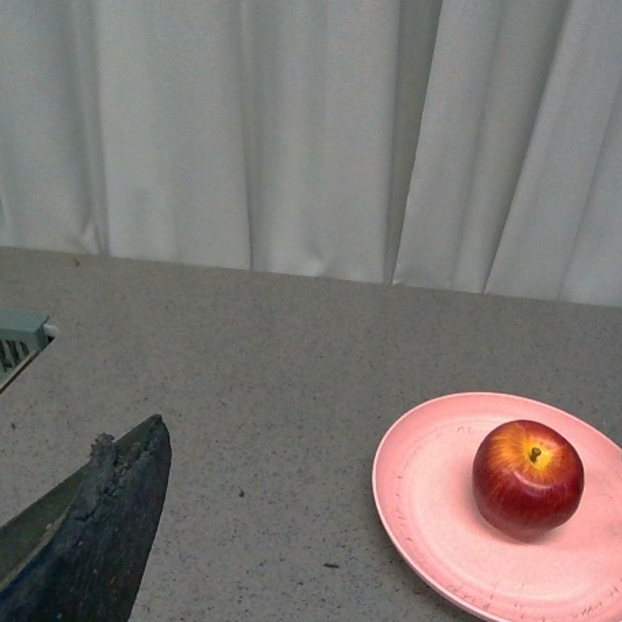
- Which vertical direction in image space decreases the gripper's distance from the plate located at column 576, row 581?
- Down
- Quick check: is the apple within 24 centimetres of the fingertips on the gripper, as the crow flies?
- No
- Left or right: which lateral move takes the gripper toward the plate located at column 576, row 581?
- Right
